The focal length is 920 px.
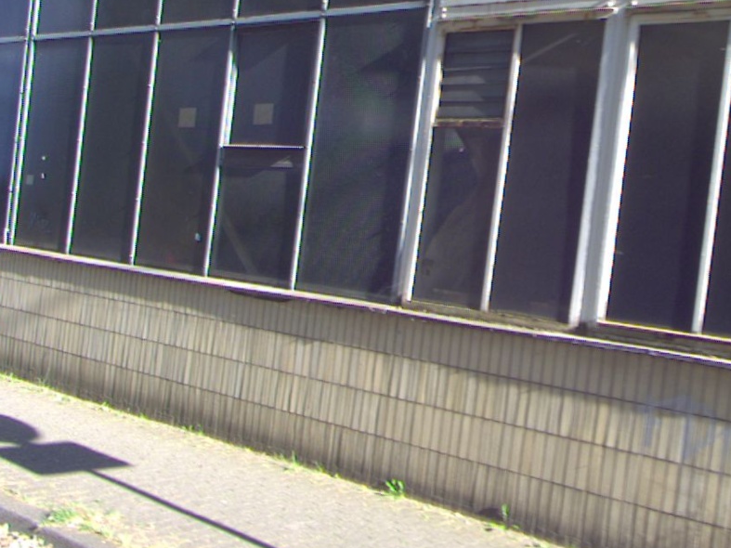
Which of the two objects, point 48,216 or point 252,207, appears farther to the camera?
point 48,216

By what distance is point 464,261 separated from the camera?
638cm

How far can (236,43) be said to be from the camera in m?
7.33

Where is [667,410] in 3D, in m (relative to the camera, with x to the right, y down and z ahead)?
(1.57, 0.68, 4.58)

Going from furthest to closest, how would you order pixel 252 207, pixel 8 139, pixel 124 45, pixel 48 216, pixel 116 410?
pixel 8 139 → pixel 48 216 → pixel 124 45 → pixel 116 410 → pixel 252 207

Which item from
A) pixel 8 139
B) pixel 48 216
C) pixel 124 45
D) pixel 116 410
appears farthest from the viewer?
pixel 8 139

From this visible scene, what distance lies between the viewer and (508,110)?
5.50m

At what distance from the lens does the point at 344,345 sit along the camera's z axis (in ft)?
20.3

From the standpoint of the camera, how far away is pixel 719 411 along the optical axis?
4.37m

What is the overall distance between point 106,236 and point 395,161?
3.20 m

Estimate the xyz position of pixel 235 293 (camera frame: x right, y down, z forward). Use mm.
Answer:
(-928, 143, 6953)

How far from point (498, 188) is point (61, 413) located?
3797 millimetres

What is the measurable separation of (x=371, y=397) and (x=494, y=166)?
1.87 m

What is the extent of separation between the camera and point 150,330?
25.0ft

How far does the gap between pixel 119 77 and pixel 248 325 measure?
2.79 meters

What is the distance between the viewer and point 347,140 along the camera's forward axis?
643 cm

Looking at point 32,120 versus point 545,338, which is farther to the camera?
point 32,120

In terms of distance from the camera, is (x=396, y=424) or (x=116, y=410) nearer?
(x=396, y=424)

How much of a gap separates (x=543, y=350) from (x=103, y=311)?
4.33 m

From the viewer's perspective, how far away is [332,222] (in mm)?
6518

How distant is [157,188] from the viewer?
794 centimetres

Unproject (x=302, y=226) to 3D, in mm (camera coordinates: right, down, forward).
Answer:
(-425, -327, 6711)

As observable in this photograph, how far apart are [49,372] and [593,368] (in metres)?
5.40
